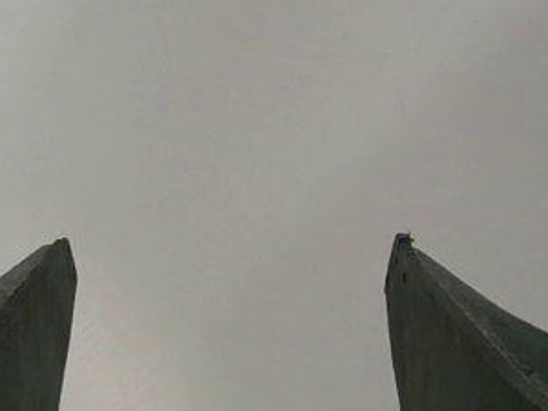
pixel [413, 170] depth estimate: 14.0 inches
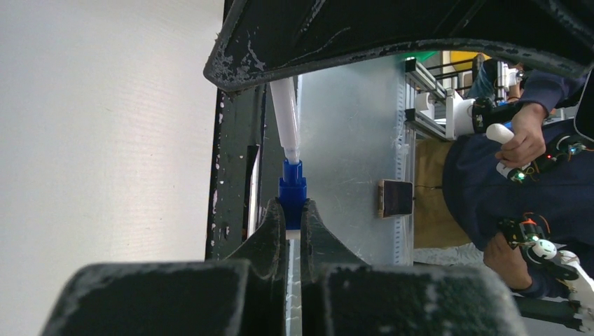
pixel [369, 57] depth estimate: 3.9 inches
